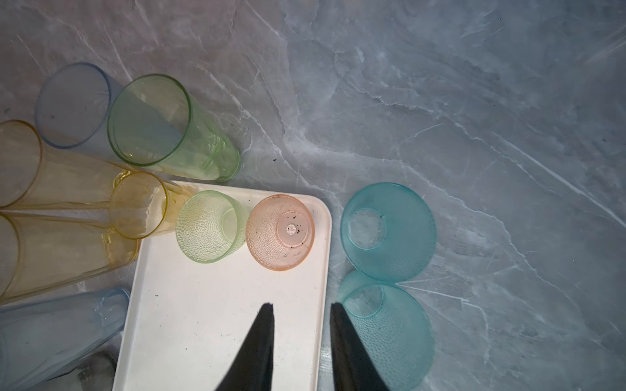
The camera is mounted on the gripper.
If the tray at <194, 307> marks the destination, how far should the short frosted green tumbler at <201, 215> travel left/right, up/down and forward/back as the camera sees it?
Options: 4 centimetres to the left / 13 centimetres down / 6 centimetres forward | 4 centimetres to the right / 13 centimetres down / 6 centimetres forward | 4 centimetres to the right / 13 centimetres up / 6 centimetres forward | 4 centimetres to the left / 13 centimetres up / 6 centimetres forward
4 centimetres to the left / 13 centimetres down / 6 centimetres forward
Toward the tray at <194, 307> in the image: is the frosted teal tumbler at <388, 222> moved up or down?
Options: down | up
down
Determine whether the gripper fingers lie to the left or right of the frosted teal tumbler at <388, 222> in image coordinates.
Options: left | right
left
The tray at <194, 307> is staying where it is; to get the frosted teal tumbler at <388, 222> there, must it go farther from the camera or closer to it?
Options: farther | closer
farther
